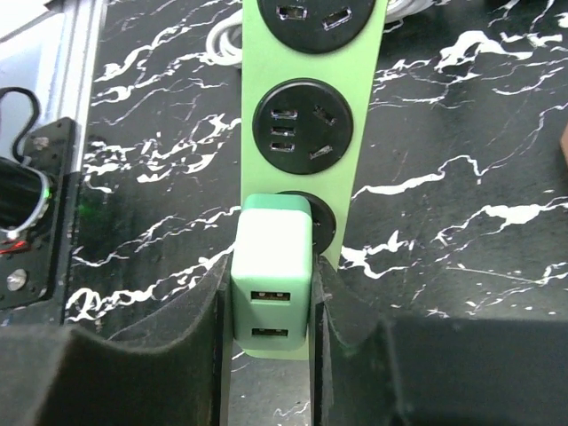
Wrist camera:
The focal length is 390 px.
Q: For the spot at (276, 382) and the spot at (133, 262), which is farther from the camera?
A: spot at (133, 262)
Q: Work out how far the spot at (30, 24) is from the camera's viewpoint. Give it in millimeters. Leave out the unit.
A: 550
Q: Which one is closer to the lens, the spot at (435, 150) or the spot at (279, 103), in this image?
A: spot at (279, 103)
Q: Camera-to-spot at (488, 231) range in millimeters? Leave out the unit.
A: 217
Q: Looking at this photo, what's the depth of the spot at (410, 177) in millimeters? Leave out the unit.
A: 248
